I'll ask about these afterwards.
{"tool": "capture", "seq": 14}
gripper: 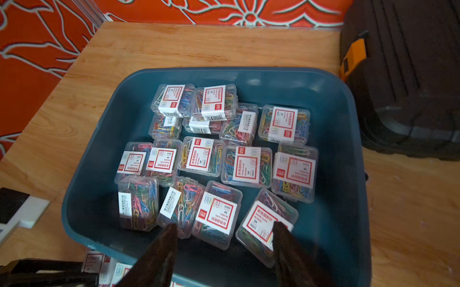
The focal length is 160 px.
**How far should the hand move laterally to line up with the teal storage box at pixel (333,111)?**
right: 13.9 centimetres

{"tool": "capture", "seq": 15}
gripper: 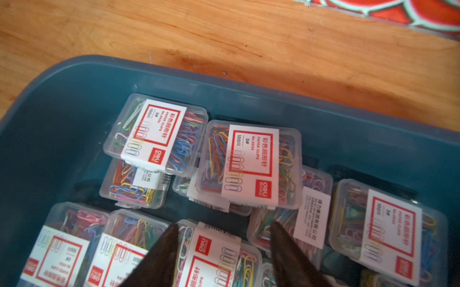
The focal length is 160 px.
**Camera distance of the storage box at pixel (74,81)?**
approx. 12.9 centimetres

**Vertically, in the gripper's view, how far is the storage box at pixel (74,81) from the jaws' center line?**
up: 6.9 centimetres

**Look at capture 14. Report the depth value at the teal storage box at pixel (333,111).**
approx. 20.8 centimetres

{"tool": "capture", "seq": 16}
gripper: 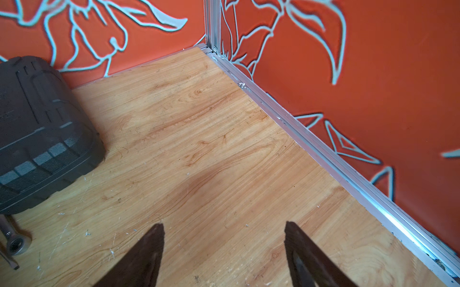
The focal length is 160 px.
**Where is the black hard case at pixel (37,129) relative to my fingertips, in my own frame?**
left: 24.3 centimetres, up: 0.7 centimetres, forward: 12.6 centimetres

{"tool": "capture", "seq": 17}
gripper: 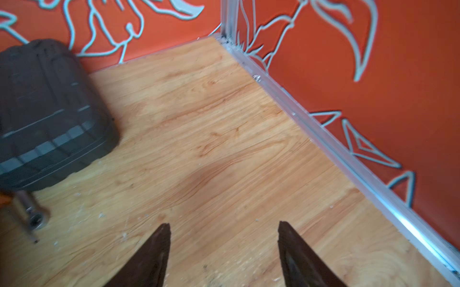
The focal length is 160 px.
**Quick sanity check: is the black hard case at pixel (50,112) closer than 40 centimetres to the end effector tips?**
yes

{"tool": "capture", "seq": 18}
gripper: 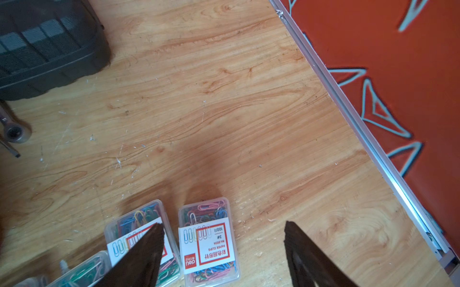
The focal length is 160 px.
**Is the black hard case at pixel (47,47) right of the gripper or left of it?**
left

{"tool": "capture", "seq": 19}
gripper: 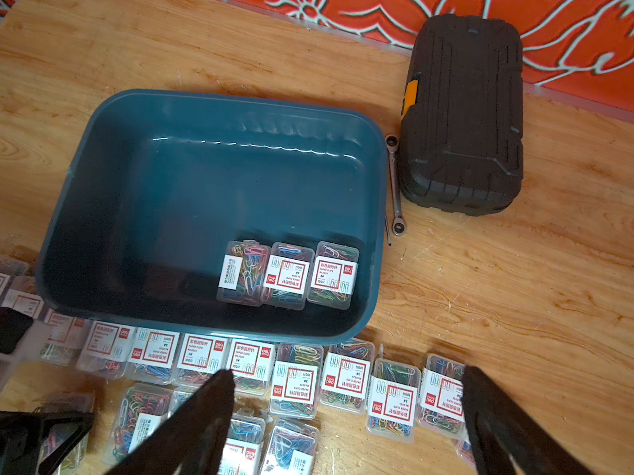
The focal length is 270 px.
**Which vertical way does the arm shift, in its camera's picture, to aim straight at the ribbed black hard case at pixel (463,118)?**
up

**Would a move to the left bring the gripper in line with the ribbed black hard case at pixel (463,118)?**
no

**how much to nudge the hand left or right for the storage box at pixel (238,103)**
left: 13.9 centimetres

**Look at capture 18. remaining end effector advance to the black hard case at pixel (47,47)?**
approx. 11.7 centimetres

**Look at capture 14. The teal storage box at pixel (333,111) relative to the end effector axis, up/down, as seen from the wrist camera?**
up: 2.6 centimetres

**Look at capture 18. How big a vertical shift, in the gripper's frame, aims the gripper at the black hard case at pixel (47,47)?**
up: 9.4 centimetres

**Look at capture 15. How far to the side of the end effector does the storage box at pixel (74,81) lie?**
left: 12.2 centimetres

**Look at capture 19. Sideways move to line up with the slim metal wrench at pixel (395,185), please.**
right: 6.2 centimetres

